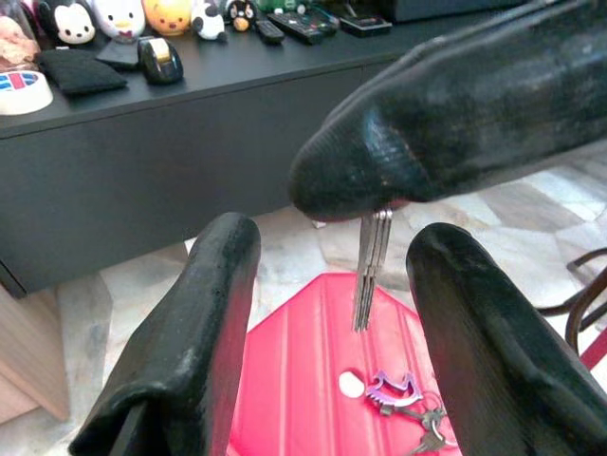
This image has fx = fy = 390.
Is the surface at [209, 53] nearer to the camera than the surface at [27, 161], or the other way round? The surface at [27, 161].
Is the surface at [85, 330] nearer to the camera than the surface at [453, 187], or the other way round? The surface at [453, 187].
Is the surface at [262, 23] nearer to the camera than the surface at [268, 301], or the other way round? The surface at [262, 23].
